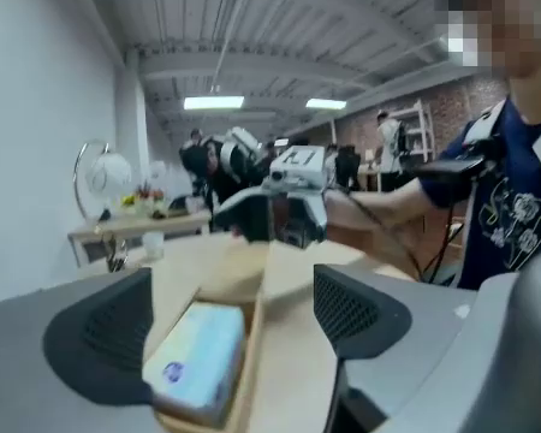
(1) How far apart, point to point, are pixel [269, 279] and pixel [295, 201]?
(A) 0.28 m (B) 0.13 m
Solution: A
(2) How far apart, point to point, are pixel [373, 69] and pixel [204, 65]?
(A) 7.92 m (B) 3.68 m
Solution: B
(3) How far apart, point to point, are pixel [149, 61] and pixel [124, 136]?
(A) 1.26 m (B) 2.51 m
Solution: A
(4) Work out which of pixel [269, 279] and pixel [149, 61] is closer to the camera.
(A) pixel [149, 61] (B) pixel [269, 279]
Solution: B
